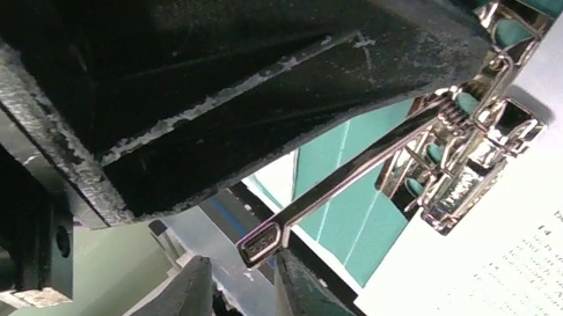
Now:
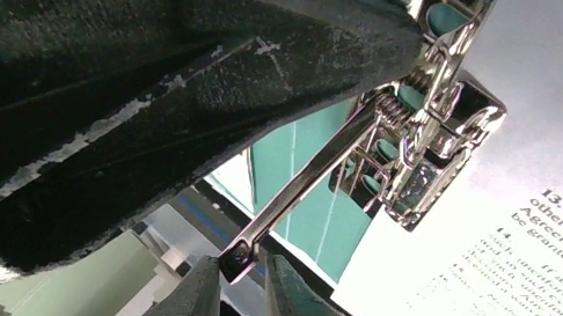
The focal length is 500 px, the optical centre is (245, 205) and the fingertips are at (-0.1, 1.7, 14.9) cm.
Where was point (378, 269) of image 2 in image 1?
[409, 272]
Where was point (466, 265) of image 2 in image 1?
[502, 263]
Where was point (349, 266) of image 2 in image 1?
[378, 271]
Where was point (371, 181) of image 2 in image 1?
[414, 183]
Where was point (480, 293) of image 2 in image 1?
[513, 291]
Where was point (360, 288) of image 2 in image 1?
[385, 293]
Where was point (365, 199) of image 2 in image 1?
[406, 201]
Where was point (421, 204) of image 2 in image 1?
[458, 209]
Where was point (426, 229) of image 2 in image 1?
[462, 233]
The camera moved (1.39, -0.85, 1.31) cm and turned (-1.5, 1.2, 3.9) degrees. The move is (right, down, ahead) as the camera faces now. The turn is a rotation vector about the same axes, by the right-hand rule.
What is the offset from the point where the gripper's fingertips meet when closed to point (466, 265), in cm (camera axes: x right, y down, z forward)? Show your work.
Match in image 1: (502, 263)
Lens distortion: small
Without the rotation = (502, 263) rotated by (1.5, -1.2, -3.9) degrees = (491, 232)
Parallax in y = 232 - 265 = -33 px
Pixels from centre = 232 - 205 = 27 px
Depth = (focal length × move down - pixels from centre × move ahead) / parallax = (500 × (-0.85) - 27 × 1.31) / (-33) = (-425 - 35.37) / (-33) = -460.37 / (-33) = 14.0 cm
Right of the camera = (x - centre x) × depth / focal length = (466 - 245) × 14.0 / 500 = 6.2 cm
Down from the camera = (y - centre y) × depth / focal length = (265 - 205) × 14.0 / 500 = 1.7 cm
Offset = (right, down, depth) - fingertips = (6.2, 1.7, 14.0) - (-0.1, 1.7, 14.9) = (6.3, 0.0, -0.9) cm
Would the fingertips close on that exact spot? no
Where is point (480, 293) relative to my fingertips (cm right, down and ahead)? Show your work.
Match in image 1: (513, 291)
Lens distortion: small
Without the rotation = (513, 291) rotated by (1.5, -1.2, -3.9) degrees = (503, 259)
Parallax in y = 259 - 293 = -34 px
Pixels from centre = 259 - 205 = 54 px
Depth = (focal length × move down - pixels from centre × move ahead) / parallax = (500 × (-0.85) - 54 × 1.31) / (-34) = (-425 - 70.74) / (-34) = -495.74 / (-34) = 14.6 cm
Right of the camera = (x - centre x) × depth / focal length = (480 - 245) × 14.6 / 500 = 6.9 cm
Down from the camera = (y - centre y) × depth / focal length = (293 - 205) × 14.6 / 500 = 2.6 cm
Offset = (right, down, depth) - fingertips = (6.9, 2.6, 14.6) - (-0.1, 1.7, 14.9) = (7.0, 0.9, -0.3) cm
Would the fingertips close on that exact spot? no
